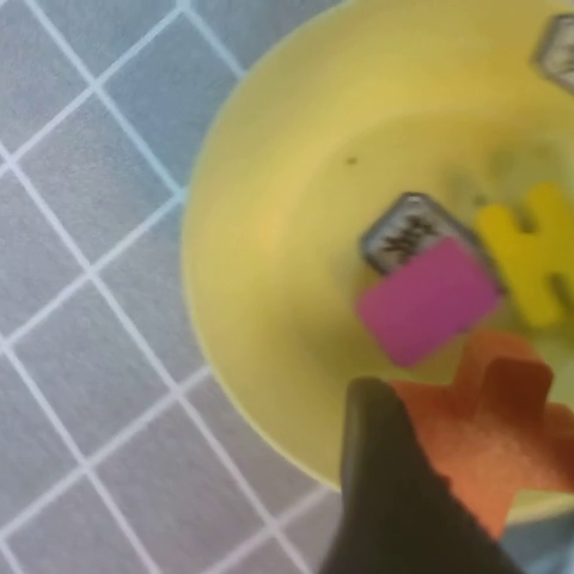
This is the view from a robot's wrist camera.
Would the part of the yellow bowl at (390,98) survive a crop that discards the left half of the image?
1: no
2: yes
2
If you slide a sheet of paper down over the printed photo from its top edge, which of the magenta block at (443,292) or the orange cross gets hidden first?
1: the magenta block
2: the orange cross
1
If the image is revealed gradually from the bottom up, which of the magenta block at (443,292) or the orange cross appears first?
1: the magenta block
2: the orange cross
2
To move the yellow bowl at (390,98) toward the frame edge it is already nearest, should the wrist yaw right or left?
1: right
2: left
2
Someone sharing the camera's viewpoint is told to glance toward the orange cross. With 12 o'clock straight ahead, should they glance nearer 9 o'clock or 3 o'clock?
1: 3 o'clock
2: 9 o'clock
1
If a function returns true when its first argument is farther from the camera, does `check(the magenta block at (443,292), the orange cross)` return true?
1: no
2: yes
2
